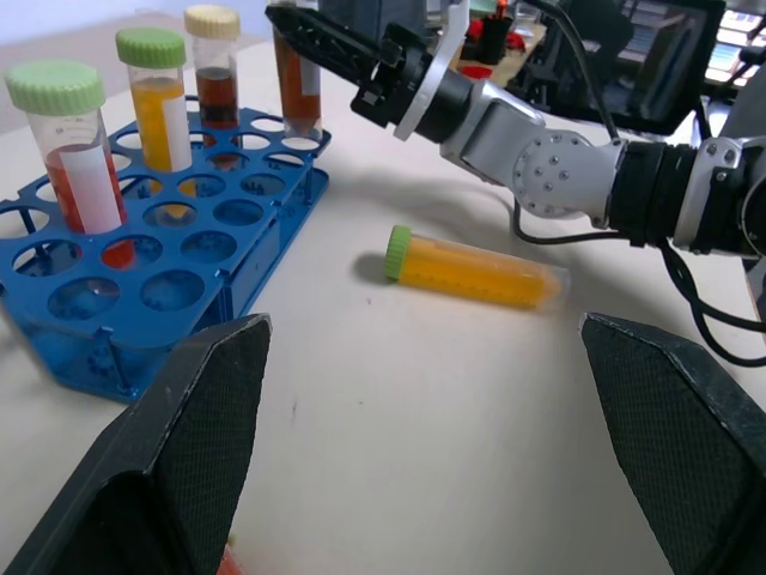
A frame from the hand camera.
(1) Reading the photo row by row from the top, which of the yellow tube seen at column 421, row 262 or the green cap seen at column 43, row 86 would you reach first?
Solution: The green cap.
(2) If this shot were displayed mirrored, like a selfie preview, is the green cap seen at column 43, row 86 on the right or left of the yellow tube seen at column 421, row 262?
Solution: Right.
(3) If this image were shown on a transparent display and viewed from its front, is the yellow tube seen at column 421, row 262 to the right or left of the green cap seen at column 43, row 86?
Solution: Right.
